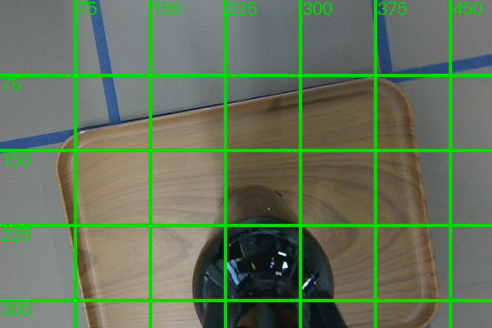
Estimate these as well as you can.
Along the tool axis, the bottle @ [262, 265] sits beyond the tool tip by 1.4 centimeters.
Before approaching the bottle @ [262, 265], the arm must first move 0.2 centimeters to the left and 1.6 centimeters up.
